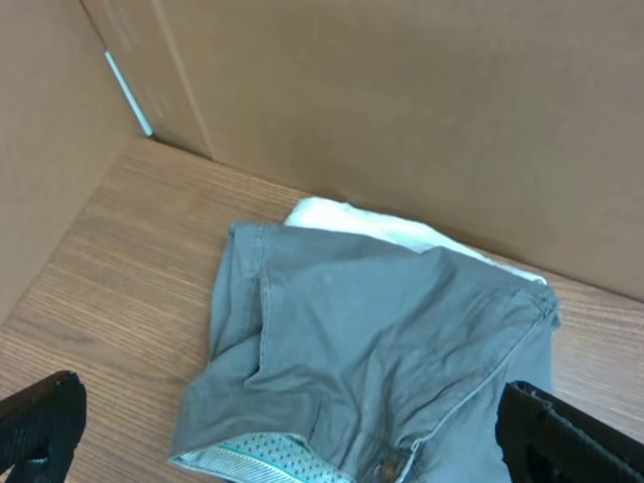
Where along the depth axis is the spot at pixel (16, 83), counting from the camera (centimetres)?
~37.6 cm
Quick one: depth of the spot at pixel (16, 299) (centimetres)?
~46.3 cm
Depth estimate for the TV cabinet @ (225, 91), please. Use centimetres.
TV cabinet not found
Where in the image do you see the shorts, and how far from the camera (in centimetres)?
(380, 350), 37.4 cm
